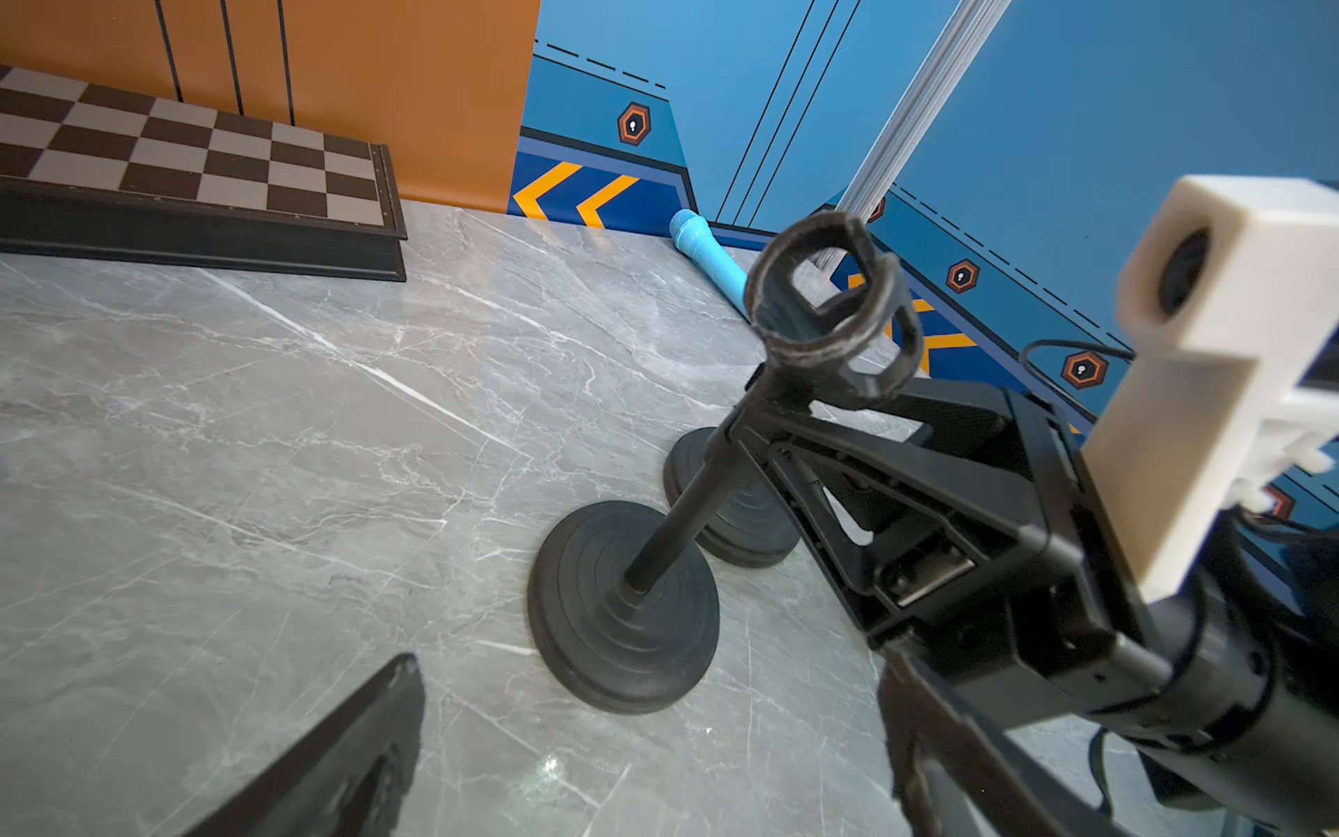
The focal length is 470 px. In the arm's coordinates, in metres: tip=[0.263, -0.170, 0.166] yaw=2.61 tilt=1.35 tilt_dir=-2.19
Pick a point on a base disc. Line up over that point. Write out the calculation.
Base disc: at (630, 649)
Where the gripper would land: (510, 834)
Offset right in the picture ≈ 0.041 m
Offset up in the picture ≈ 0.067 m
Picture right, in the arm's axes = (cos(yaw), sin(yaw)) = (cos(2.61), sin(2.61)) = (-0.862, 0.507)
Picture up, in the arm's axes = (-sin(yaw), cos(yaw)) = (-0.507, -0.862)
Move = offset right × picture right + offset up × picture up = 0.041 × (-0.862, 0.507) + 0.067 × (-0.507, -0.862) = (-0.069, -0.037) m
Goal = tip + move = (0.263, -0.170) + (-0.069, -0.037) = (0.194, -0.207) m
Length of the move = √((-0.069)² + (-0.037)²) = 0.078 m
Lined up to begin with (within 0.02 m)? 0.078 ≥ 0.02, so no
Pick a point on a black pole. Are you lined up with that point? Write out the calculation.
Black pole: at (727, 466)
Where the gripper would land: (510, 834)
Offset right in the picture ≈ 0.034 m
Offset up in the picture ≈ 0.079 m
Picture right, in the arm's axes = (cos(yaw), sin(yaw)) = (cos(2.61), sin(2.61)) = (-0.862, 0.507)
Picture up, in the arm's axes = (-sin(yaw), cos(yaw)) = (-0.507, -0.862)
Move = offset right × picture right + offset up × picture up = 0.034 × (-0.862, 0.507) + 0.079 × (-0.507, -0.862) = (-0.069, -0.051) m
Goal = tip + move = (0.263, -0.170) + (-0.069, -0.051) = (0.194, -0.221) m
Length of the move = √((-0.069)² + (-0.051)²) = 0.086 m
Lined up (within 0.02 m)? 0.086 ≥ 0.02, so no
